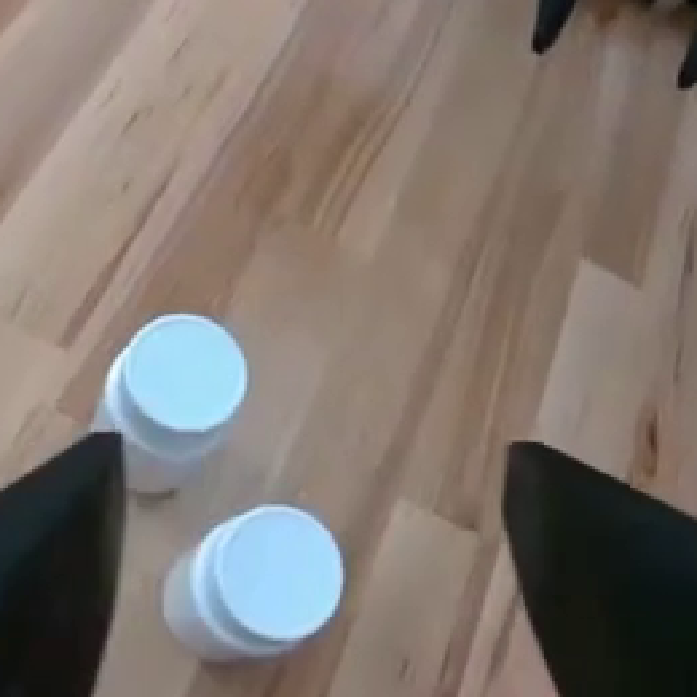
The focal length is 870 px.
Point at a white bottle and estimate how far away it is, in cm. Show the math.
Location: (253, 591)
Endpoints: (215, 528), (294, 647)
Size in the image = √((294 - 215)² + (647 - 528)²) = 143 px
Real size ≈ 3.7 cm
Distance = focal length × real size / size in the image = 870 × 3.7 / 143 = 22.5 cm
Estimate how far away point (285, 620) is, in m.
0.228
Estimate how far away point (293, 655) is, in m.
0.294
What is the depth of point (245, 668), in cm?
28.8
